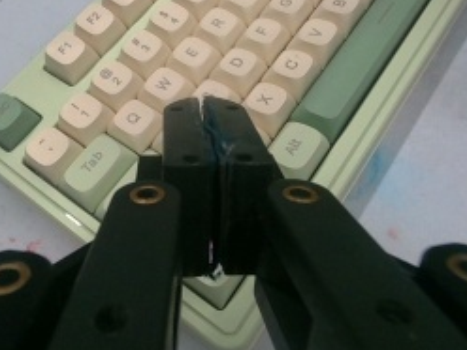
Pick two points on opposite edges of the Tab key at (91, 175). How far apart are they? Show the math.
True size ≈ 2.6 cm
Opposite edges: (73, 199), (118, 144)
Size in pixels = √((118 - 73)² + (199 - 144)²) = 71 px
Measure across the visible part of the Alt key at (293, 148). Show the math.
True size ≈ 1.6 cm
Opposite edges: (278, 138), (318, 164)
Size in pixels = √((318 - 278)² + (164 - 138)²) = 48 px
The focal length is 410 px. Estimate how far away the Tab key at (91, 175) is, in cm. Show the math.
Distance = focal length × true size / size in pixels = 410 × 2.6 / 71 = 15.0 cm
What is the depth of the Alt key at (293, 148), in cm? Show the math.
Distance = focal length × true size / size in pixels = 410 × 1.6 / 48 = 13.7 cm
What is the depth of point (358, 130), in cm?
14.8
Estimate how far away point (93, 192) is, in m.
0.146
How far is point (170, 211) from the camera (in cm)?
7.1
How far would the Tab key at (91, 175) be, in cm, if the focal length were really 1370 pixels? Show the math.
Distance = focal length × true size / size in pixels = 1370 × 2.6 / 71 = 50.2 cm
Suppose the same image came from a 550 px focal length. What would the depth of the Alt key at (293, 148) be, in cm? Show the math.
Distance = focal length × true size / size in pixels = 550 × 1.6 / 48 = 18.3 cm
